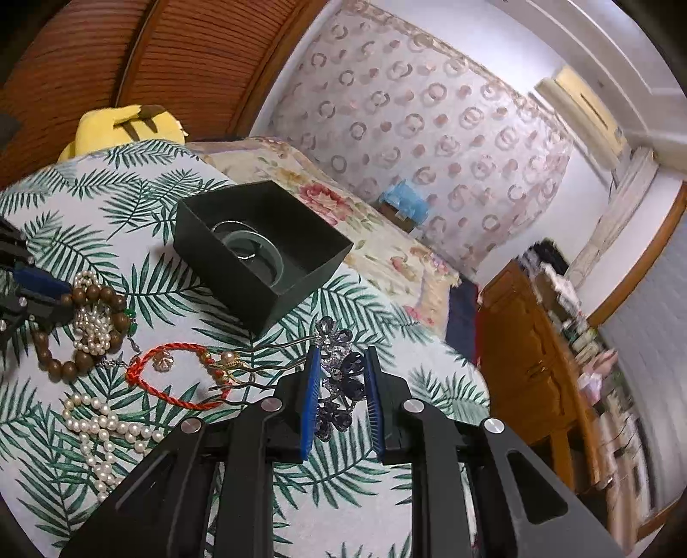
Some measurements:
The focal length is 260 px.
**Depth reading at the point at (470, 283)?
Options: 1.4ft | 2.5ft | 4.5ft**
4.5ft

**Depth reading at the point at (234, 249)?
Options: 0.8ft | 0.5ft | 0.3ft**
0.8ft

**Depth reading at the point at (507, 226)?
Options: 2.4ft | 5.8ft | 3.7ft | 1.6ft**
5.8ft

